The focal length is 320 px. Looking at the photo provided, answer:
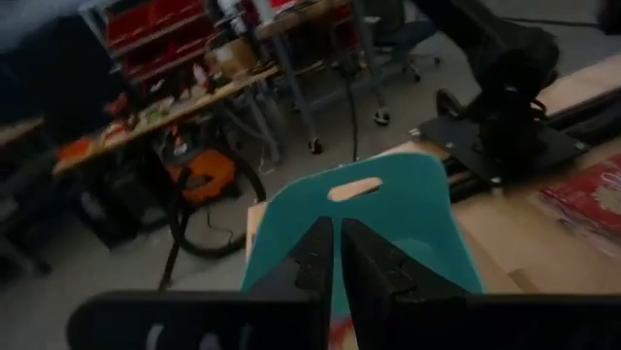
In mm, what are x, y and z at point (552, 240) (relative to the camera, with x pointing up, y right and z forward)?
(-63, 243, 315)

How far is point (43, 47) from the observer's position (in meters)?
2.988

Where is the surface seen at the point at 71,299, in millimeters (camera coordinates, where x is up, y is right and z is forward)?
(-801, -1589, 2047)

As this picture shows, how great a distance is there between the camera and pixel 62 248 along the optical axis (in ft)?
8.977

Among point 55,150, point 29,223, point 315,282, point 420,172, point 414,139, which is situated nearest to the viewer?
point 315,282

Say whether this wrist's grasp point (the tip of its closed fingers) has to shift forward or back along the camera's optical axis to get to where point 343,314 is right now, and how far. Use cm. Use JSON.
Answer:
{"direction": "forward", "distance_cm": 19.7}

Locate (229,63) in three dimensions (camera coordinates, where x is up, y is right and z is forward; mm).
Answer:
(892, -649, 2447)

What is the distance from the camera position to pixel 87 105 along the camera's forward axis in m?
3.093

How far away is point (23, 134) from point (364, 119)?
3094 millimetres

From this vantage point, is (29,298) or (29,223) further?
(29,223)

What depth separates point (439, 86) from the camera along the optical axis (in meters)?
2.649

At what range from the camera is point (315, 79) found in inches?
122.26

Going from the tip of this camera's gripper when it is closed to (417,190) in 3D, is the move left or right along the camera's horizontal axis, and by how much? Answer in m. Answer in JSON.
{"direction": "right", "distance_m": 0.101}

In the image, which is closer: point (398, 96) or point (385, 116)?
point (385, 116)

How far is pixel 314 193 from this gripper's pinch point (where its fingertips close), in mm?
246

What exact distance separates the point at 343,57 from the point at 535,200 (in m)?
2.596

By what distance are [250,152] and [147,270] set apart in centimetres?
126.4

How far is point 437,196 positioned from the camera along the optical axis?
31.3 centimetres

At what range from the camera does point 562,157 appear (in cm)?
36.6

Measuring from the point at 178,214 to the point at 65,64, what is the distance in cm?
214.5

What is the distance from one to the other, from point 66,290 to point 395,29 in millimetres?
3553

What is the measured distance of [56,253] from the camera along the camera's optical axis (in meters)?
2.685

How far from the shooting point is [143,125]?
230.6cm

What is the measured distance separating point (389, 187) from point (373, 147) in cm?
193.3

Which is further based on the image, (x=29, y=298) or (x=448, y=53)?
(x=448, y=53)

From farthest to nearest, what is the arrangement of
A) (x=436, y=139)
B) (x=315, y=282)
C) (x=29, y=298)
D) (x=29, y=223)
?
1. (x=29, y=223)
2. (x=29, y=298)
3. (x=436, y=139)
4. (x=315, y=282)

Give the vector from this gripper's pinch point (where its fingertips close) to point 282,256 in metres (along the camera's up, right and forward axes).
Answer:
(-0.061, -0.041, 0.212)
